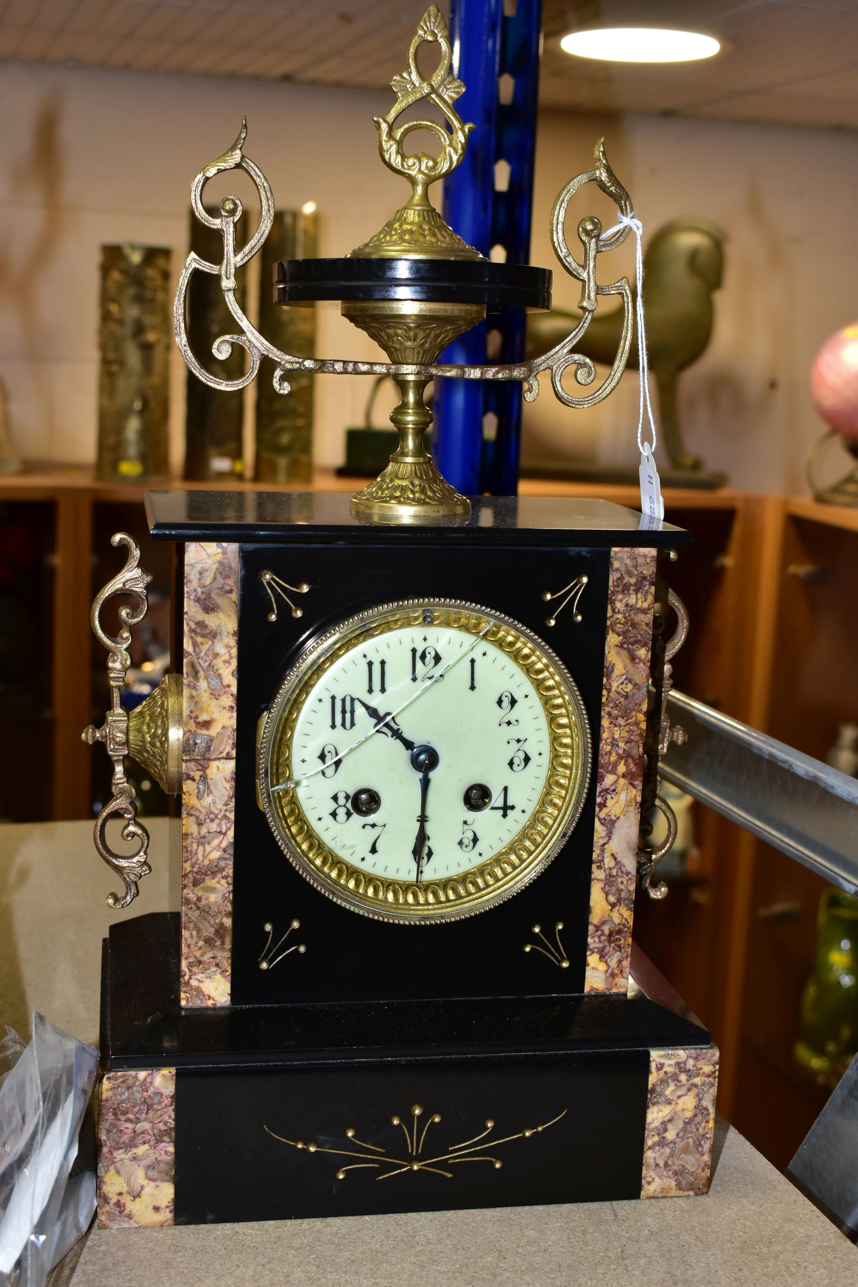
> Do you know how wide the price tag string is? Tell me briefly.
It measures about 0.3 cm.
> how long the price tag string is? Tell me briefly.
I make the price tag string about 13.6 cm.
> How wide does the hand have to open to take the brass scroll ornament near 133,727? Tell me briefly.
About 4.0 cm, judging by the image.
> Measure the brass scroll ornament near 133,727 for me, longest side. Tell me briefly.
I'd say 14.9 cm.
